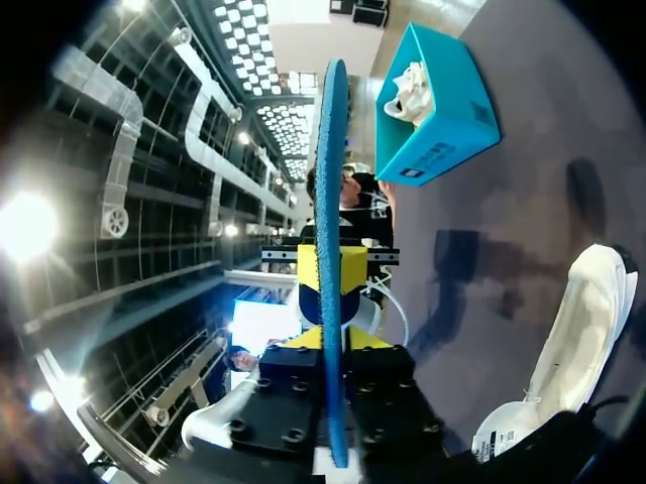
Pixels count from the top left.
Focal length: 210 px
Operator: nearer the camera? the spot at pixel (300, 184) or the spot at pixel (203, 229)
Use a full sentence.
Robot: Comparing the spot at pixel (300, 184) and the spot at pixel (203, 229), the smaller distance from the camera belongs to the spot at pixel (203, 229).
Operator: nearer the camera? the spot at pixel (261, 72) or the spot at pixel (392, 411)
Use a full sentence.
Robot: Comparing the spot at pixel (261, 72) and the spot at pixel (392, 411), the smaller distance from the camera belongs to the spot at pixel (392, 411).
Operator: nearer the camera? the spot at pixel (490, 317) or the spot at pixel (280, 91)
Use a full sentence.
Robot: Comparing the spot at pixel (490, 317) and the spot at pixel (280, 91), the smaller distance from the camera belongs to the spot at pixel (490, 317).
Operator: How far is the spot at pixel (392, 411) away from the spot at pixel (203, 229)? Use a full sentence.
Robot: A straight line from the spot at pixel (392, 411) to the spot at pixel (203, 229) would be 6.92 m long.
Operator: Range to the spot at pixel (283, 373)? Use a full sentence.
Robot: From the viewpoint of this photo, the spot at pixel (283, 373) is 0.07 m away.
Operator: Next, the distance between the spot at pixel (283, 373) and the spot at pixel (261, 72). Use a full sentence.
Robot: distance from the spot at pixel (283, 373) to the spot at pixel (261, 72) is roughly 7.38 m
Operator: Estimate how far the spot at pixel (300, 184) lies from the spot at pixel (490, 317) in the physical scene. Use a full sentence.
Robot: The segment joining the spot at pixel (490, 317) and the spot at pixel (300, 184) has a length of 7.61 m.
